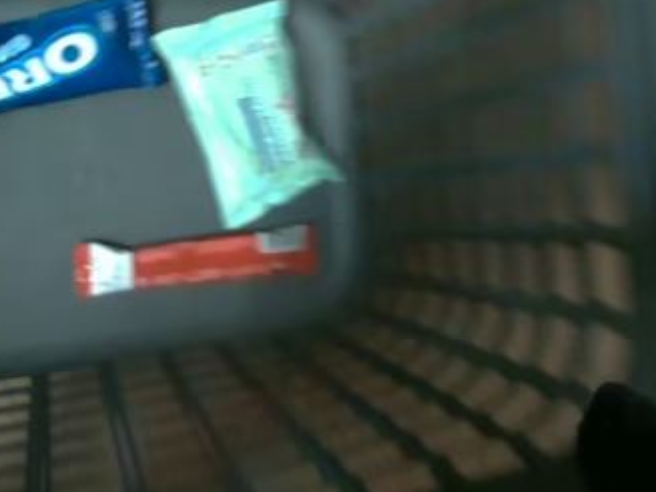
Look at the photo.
Operator: Which side of the pale tissue pack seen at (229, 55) would you tap to send it toward the middle of the picture, right or left?
Robot: left
Operator: If I flick the pale tissue pack sideways toward whichever left-or-right border of the image is closest, does it go right or left?
Robot: left
